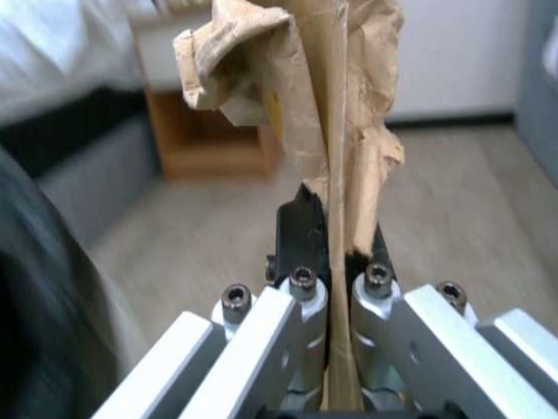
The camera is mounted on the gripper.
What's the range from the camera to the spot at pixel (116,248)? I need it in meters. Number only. 0.980
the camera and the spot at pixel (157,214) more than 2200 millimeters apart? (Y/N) N
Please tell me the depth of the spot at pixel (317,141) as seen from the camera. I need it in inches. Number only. 4.5
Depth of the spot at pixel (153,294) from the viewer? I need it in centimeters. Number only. 80.0
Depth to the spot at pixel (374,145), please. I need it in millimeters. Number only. 110
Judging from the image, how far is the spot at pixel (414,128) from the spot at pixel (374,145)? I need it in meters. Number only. 1.231
